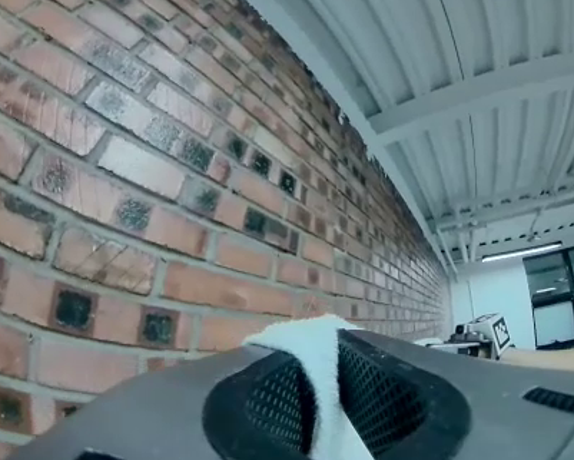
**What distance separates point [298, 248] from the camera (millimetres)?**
446 mm.

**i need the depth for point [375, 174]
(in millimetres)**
935 mm.

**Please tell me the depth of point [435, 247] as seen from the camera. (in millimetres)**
2158 mm.

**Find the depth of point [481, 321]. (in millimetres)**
283 mm.

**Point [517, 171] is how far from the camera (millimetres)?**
1287 mm.

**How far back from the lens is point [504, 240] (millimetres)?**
2557 mm.

